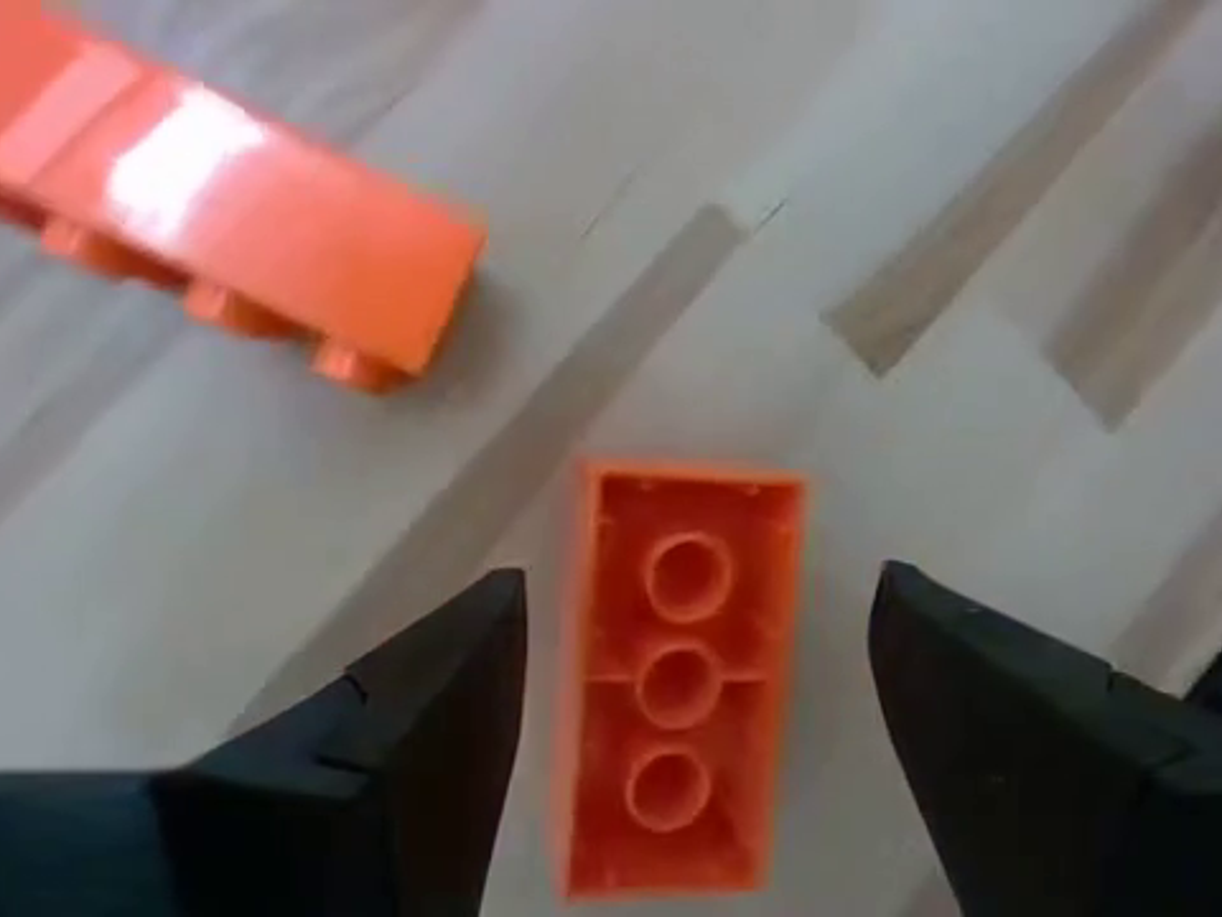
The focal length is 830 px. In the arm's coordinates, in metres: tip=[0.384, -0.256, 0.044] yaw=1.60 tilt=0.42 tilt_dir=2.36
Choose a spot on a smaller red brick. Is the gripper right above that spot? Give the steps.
Smaller red brick: pixel (678, 668)
Where the gripper would land: (673, 599)
Error right in the image ≈ 0.001 m
Error up in the image ≈ -0.010 m
Image right, in the arm's axes = (cos(yaw), sin(yaw)) = (cos(1.60), sin(1.60)) = (-0.029, 1.000)
Image up, in the arm's axes = (-sin(yaw), cos(yaw)) = (-1.000, -0.029)
Move = error right * image right + error up * image up = 0.001 * (-0.029, 1.000) + (-0.010) * (-1.000, -0.029) = (0.010, 0.001) m
New position = tip + move = (0.384, -0.256) + (0.010, 0.001) = (0.394, -0.255) m
Distance to move = sqrt(0.010^2 + 0.001^2) = 0.010 m
Lined up (within 0.02 m)? 0.010 < 0.02, so yes
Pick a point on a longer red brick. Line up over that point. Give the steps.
Longer red brick: pixel (166, 187)
Where the gripper would land: (673, 599)
Error right in the image ≈ -0.063 m
Error up in the image ≈ 0.052 m
Image right, in the arm's axes = (cos(yaw), sin(yaw)) = (cos(1.60), sin(1.60)) = (-0.029, 1.000)
Image up, in the arm's axes = (-sin(yaw), cos(yaw)) = (-1.000, -0.029)
Move = error right * image right + error up * image up = -0.063 * (-0.029, 1.000) + 0.052 * (-1.000, -0.029) = (-0.050, -0.065) m
New position = tip + move = (0.384, -0.256) + (-0.050, -0.065) = (0.334, -0.321) m
Distance to move = sqrt((-0.050)^2 + (-0.065)^2) = 0.082 m
Lined up before moving (within 0.02 m)? 0.082 >= 0.02, so no
